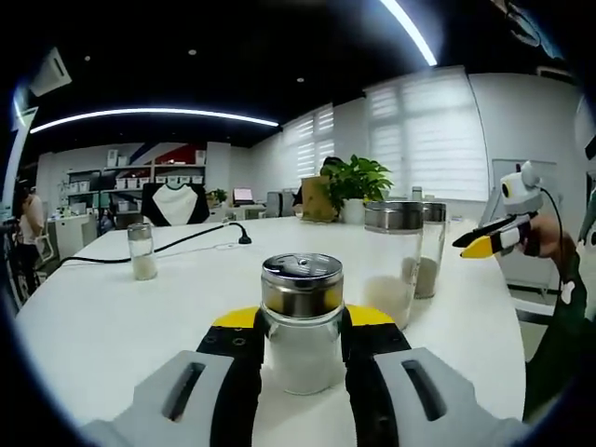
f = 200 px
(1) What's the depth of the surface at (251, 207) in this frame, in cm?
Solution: 306.6 cm
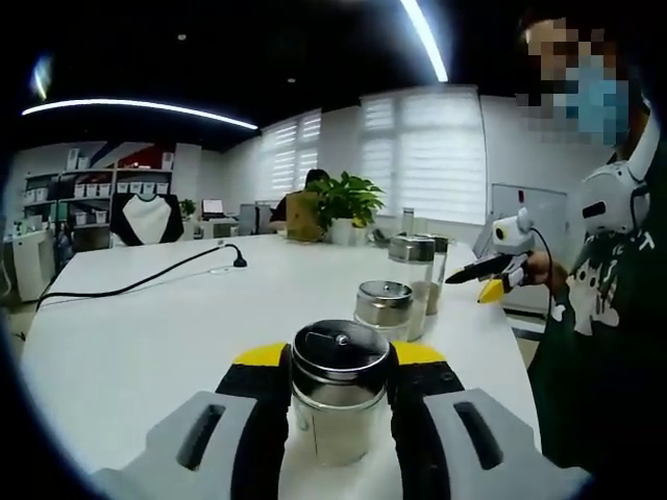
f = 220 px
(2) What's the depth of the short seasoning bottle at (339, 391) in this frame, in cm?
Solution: 7.6 cm
